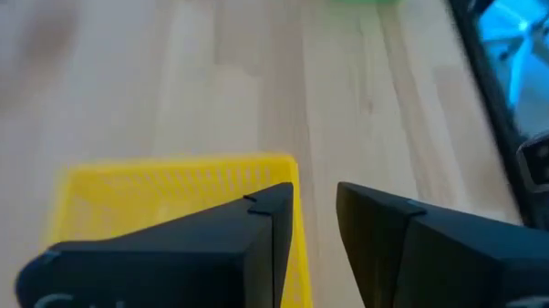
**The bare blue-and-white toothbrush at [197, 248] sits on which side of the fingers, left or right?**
bare blue-and-white toothbrush not found

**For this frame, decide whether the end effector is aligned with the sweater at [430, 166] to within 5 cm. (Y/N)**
not found

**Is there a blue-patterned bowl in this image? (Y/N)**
N

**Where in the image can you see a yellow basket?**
[168, 203]

